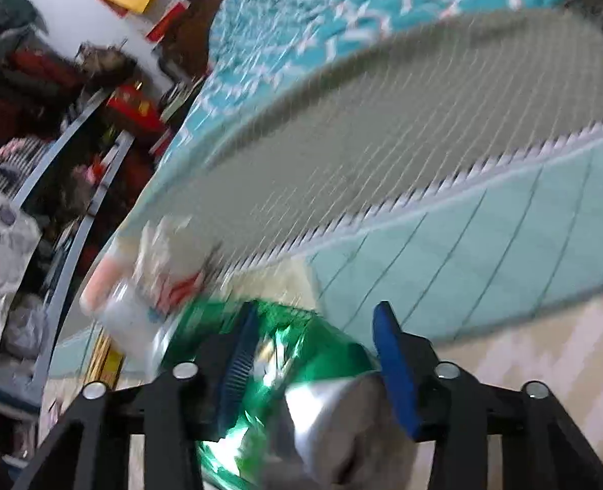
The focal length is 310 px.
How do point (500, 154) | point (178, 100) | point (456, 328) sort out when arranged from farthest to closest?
point (178, 100), point (500, 154), point (456, 328)

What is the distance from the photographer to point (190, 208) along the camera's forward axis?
39.0cm

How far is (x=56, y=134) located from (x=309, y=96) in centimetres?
180.0

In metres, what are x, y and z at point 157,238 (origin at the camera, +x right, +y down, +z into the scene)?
(-0.114, -0.005, 0.231)

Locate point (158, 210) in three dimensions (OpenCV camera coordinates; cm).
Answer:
(-23.9, -5.6, 48.6)

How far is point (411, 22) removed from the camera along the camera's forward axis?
9.94 inches

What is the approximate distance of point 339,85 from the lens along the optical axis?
0.30 m

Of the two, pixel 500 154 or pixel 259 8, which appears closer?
pixel 500 154

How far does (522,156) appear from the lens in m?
0.14

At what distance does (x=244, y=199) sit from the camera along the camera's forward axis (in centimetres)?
30.3

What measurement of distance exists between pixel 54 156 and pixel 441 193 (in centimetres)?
176.3

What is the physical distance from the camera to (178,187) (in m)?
0.48

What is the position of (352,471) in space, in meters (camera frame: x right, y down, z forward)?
(0.015, 0.072, 0.079)

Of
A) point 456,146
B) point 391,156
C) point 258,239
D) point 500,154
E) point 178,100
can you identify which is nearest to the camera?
point 500,154

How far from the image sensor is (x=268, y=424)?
85mm

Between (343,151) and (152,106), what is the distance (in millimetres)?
2109

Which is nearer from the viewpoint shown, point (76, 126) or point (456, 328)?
point (456, 328)

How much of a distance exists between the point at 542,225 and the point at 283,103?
0.30m

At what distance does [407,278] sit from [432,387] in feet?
0.27

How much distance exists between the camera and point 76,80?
1350 millimetres

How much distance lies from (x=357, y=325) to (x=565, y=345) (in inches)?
3.91

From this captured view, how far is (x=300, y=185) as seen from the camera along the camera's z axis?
25.4cm

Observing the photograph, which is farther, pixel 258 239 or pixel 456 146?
pixel 258 239
